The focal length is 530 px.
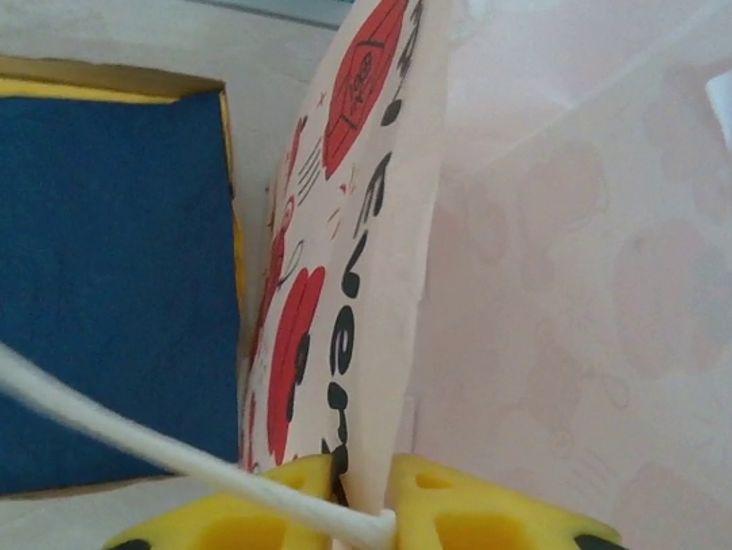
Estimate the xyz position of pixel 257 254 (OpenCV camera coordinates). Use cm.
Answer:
(-6.8, -1.3, 33.5)

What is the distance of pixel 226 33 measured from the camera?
0.356 m

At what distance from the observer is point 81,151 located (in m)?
0.280

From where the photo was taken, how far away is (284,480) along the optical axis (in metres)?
0.079

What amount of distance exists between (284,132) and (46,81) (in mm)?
140

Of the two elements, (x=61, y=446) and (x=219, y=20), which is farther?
(x=219, y=20)

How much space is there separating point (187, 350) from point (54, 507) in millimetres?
117

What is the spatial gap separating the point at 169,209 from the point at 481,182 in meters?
0.164

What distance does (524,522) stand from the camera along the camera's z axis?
6.6 cm

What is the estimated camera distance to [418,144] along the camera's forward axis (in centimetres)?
6.5

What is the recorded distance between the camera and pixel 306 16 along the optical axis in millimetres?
381

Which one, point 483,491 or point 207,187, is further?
point 207,187

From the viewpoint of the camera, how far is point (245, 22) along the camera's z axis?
1.188 feet

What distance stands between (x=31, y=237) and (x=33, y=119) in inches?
2.48

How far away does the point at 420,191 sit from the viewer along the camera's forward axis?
2.44 inches

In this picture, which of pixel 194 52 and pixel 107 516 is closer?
pixel 107 516

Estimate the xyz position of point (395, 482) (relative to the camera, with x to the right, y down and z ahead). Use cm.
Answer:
(0.4, 3.0, 7.7)
